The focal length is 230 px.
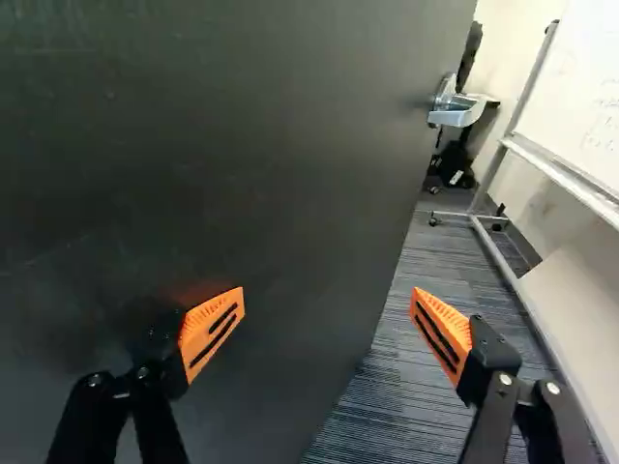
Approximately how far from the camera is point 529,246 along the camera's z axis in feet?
4.864

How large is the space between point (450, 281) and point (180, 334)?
1.536 meters

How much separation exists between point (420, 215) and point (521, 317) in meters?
1.005

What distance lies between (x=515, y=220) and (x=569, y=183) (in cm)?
85.5

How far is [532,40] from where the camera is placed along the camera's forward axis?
5.363 ft

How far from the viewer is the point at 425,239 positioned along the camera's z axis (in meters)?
1.691

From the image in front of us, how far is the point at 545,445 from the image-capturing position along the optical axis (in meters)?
0.086

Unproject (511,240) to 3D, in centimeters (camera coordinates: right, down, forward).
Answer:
(141.5, -1.0, 165.8)

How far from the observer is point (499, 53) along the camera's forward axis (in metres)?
2.099

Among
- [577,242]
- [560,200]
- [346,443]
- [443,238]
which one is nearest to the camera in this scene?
[346,443]

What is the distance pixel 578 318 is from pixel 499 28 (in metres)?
2.655

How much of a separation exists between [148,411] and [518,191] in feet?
7.331

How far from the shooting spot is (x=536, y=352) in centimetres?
103.9

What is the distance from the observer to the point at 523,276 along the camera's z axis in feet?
4.203

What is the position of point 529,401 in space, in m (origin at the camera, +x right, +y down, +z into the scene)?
(0.092, 0.070, 0.096)

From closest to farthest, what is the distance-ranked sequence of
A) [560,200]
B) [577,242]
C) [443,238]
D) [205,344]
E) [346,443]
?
[205,344] < [346,443] < [577,242] < [560,200] < [443,238]

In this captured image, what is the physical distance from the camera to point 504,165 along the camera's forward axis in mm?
1845

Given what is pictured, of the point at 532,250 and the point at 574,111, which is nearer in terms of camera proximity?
the point at 574,111

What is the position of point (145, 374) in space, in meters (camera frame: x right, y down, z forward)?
(-0.075, 0.058, 0.099)

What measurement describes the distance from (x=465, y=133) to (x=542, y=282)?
6.321 feet

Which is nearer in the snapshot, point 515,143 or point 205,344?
point 205,344

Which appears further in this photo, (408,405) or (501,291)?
(501,291)

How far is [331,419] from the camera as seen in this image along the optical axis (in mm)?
845
